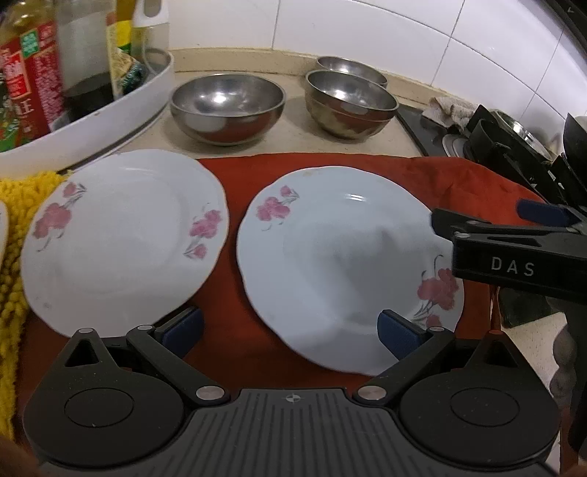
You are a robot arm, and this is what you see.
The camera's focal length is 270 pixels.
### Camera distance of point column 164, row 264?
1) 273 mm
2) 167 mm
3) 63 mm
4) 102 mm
2) 167 mm

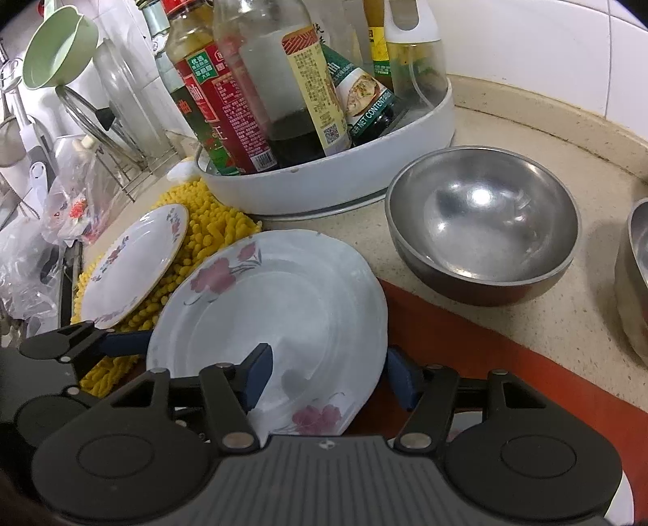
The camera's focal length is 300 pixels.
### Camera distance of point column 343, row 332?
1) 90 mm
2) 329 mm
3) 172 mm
3) 172 mm

